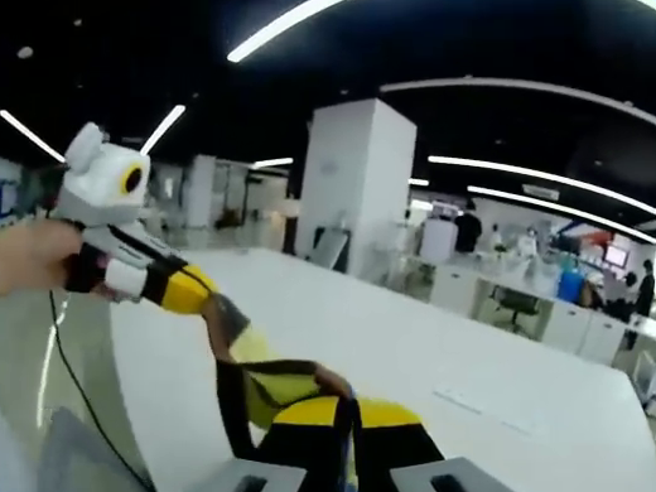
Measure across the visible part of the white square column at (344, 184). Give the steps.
True span ~ 142.2 cm
Edges: (304, 179), (408, 194)
Span in the image = sqrt((408 - 304)**2 + (194 - 179)**2) = 105 px
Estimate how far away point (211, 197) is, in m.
6.114
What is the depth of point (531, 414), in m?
0.471
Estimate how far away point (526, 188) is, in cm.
493.4
